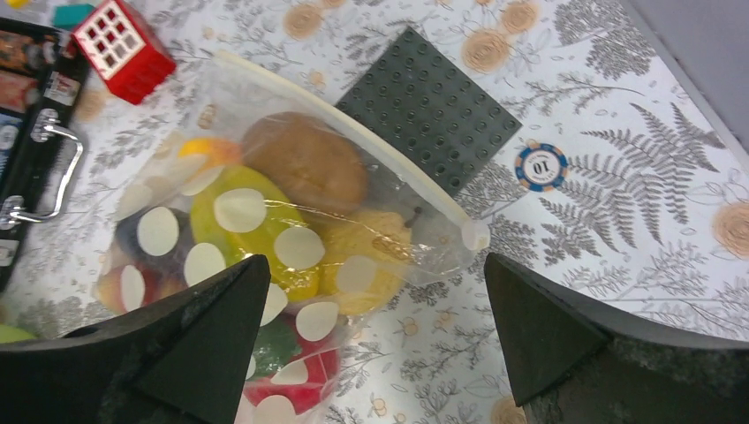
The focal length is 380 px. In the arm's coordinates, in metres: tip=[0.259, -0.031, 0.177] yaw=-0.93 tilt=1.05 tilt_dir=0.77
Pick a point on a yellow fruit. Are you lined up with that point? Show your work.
Yellow fruit: at (370, 236)
Going straight down, the gripper lands at: (408, 268)
Error right in the image ≈ -0.022 m
Error up in the image ≈ 0.019 m
Image right, in the arm's axes = (cos(yaw), sin(yaw)) = (cos(-0.93), sin(-0.93)) = (0.598, -0.802)
Image up, in the arm's axes = (-sin(yaw), cos(yaw)) = (0.802, 0.598)
Move = error right * image right + error up * image up = -0.022 * (0.598, -0.802) + 0.019 * (0.802, 0.598) = (0.002, 0.029) m
New position = tip + move = (0.259, -0.031) + (0.002, 0.029) = (0.261, -0.002) m
Distance to move = sqrt(0.002^2 + 0.029^2) = 0.029 m
Lined up (within 0.02 m)? 0.029 >= 0.02, so no
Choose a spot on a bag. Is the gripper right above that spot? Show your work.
Bag: at (274, 181)
Going straight down, the gripper lands at: (408, 268)
Error right in the image ≈ -0.075 m
Error up in the image ≈ 0.051 m
Image right, in the arm's axes = (cos(yaw), sin(yaw)) = (cos(-0.93), sin(-0.93)) = (0.598, -0.802)
Image up, in the arm's axes = (-sin(yaw), cos(yaw)) = (0.802, 0.598)
Move = error right * image right + error up * image up = -0.075 * (0.598, -0.802) + 0.051 * (0.802, 0.598) = (-0.004, 0.091) m
New position = tip + move = (0.259, -0.031) + (-0.004, 0.091) = (0.255, 0.060) m
Distance to move = sqrt((-0.004)^2 + 0.091^2) = 0.091 m
Lined up (within 0.02 m)? 0.091 >= 0.02, so no
